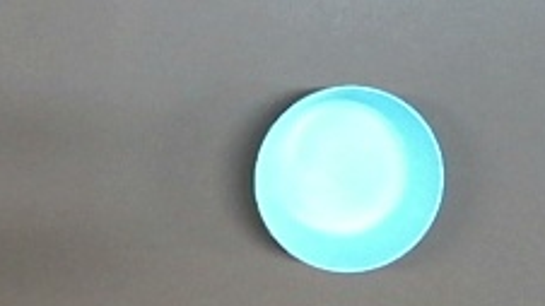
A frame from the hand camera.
1. Can I get the width of the blue bowl seen at 350,162? Tell me briefly.
The estimated width of the blue bowl seen at 350,162 is 121 mm.
